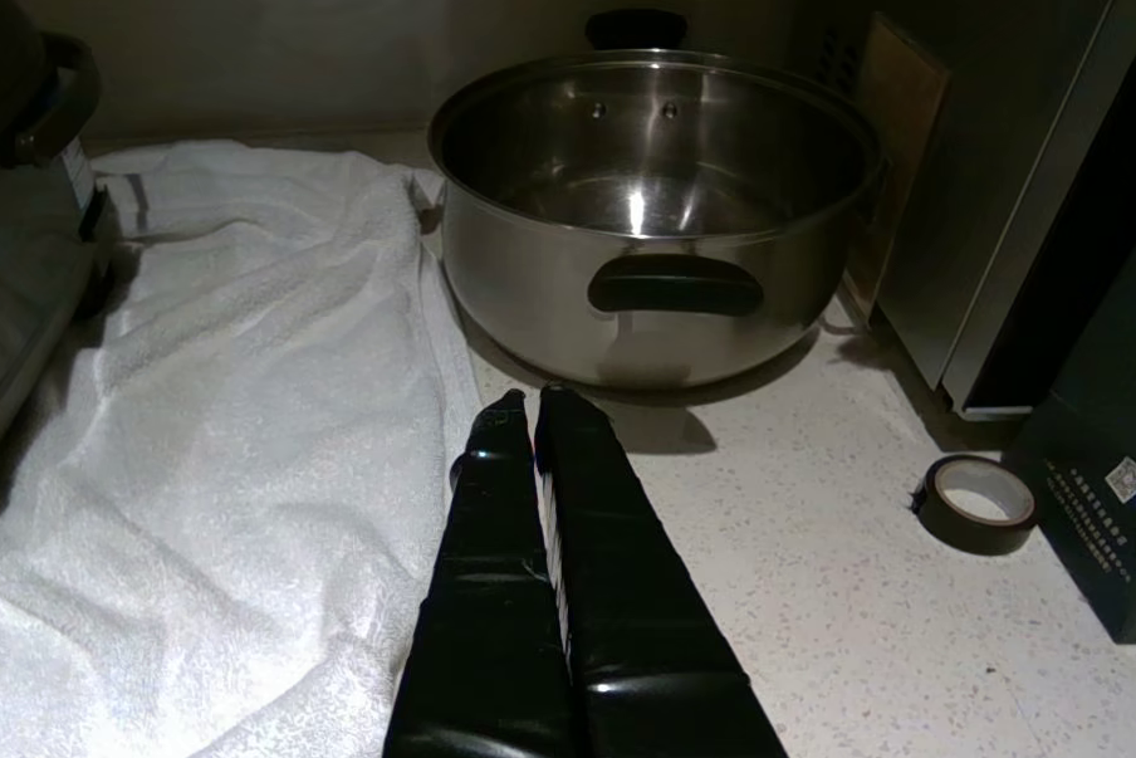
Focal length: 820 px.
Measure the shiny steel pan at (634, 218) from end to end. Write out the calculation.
Physical size ≈ 21.3 cm
Opposite edges: (442, 218), (853, 218)
Size in pixels = 853 − 442 = 411 px
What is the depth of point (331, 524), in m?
0.40
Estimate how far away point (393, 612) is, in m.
0.33
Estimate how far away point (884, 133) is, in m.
0.47
